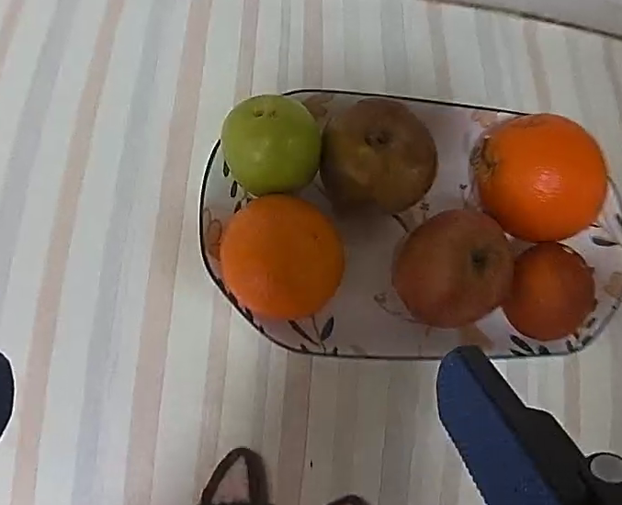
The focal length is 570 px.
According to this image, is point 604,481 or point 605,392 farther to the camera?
point 605,392

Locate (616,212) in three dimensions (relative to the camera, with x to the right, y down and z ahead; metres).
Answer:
(0.207, -0.021, 0.341)

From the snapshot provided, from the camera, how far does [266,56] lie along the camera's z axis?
365 millimetres

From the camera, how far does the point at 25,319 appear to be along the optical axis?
292 mm

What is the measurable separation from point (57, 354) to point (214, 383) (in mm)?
90

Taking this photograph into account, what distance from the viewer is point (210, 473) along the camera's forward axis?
11.30 inches

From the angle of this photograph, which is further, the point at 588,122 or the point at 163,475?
the point at 588,122

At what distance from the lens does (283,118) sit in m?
0.274

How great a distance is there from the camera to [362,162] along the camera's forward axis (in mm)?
283

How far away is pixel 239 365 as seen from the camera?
0.306 m

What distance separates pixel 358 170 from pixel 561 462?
218 mm

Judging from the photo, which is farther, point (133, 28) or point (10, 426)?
point (133, 28)

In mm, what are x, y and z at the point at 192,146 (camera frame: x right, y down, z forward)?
(-73, -65, 338)

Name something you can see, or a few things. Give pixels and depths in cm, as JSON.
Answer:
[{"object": "oval patterned plate", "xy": [616, 293], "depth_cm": 32.5}, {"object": "brownish apple", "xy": [379, 155], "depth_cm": 28.3}, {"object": "red apple", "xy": [453, 268], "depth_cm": 27.0}, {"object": "green apple", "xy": [271, 144], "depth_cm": 27.3}, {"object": "largest", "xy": [542, 173], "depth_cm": 28.4}]

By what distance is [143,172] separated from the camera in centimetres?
32.8

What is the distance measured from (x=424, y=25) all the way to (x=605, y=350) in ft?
0.873

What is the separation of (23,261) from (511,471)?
0.973 ft

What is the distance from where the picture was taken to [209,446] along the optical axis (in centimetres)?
29.1
